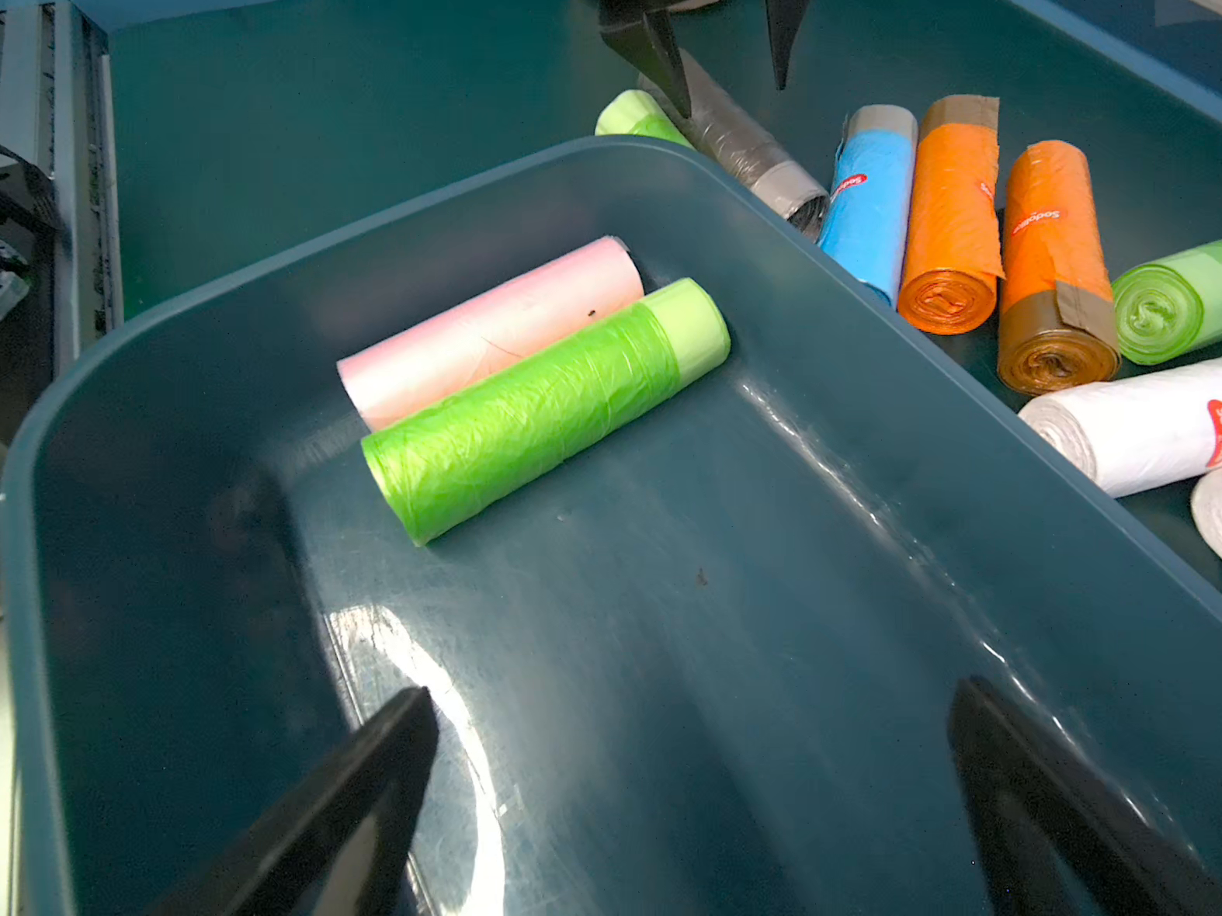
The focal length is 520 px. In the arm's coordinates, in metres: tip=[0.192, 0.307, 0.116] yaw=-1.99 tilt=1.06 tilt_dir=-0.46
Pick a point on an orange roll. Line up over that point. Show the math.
Orange roll: pixel (952, 258)
Spot straight below the gripper: (664, 765)
Error right in the picture ≈ 0.140 m
Error up in the picture ≈ 0.204 m
Picture right, in the arm's axes = (cos(yaw), sin(yaw)) = (cos(-1.99), sin(-1.99)) = (-0.407, -0.913)
Picture up, in the arm's axes = (-sin(yaw), cos(yaw)) = (0.913, -0.407)
Move = error right * picture right + error up * picture up = 0.140 * (-0.407, -0.913) + 0.204 * (0.913, -0.407) = (0.129, -0.211) m
Goal = tip + move = (0.192, 0.307) + (0.129, -0.211) = (0.321, 0.096) m
Length of the move = sqrt(0.129^2 + (-0.211)^2) = 0.247 m
Already lined up (within 0.02 m)? 0.247 >= 0.02, so no
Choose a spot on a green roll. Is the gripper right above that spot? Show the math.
Green roll: pixel (1216, 289)
Spot straight below the gripper: (664, 765)
Error right in the picture ≈ 0.260 m
Error up in the picture ≈ 0.183 m
Picture right, in the arm's axes = (cos(yaw), sin(yaw)) = (cos(-1.99), sin(-1.99)) = (-0.407, -0.913)
Picture up, in the arm's axes = (-sin(yaw), cos(yaw)) = (0.913, -0.407)
Move = error right * picture right + error up * picture up = 0.260 * (-0.407, -0.913) + 0.183 * (0.913, -0.407) = (0.061, -0.312) m
Goal = tip + move = (0.192, 0.307) + (0.061, -0.312) = (0.253, -0.005) m
Length of the move = sqrt(0.061^2 + (-0.312)^2) = 0.318 m
Lined up (within 0.02 m)? 0.318 >= 0.02, so no
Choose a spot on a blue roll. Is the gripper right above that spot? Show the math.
Blue roll: pixel (865, 231)
Spot straight below the gripper: (664, 765)
Error right in the picture ≈ 0.099 m
Error up in the picture ≈ 0.220 m
Picture right, in the arm's axes = (cos(yaw), sin(yaw)) = (cos(-1.99), sin(-1.99)) = (-0.407, -0.913)
Picture up, in the arm's axes = (-sin(yaw), cos(yaw)) = (0.913, -0.407)
Move = error right * picture right + error up * picture up = 0.099 * (-0.407, -0.913) + 0.220 * (0.913, -0.407) = (0.161, -0.180) m
Goal = tip + move = (0.192, 0.307) + (0.161, -0.180) = (0.353, 0.127) m
Length of the move = sqrt(0.161^2 + (-0.180)^2) = 0.241 m
Lined up (within 0.02 m)? 0.241 >= 0.02, so no
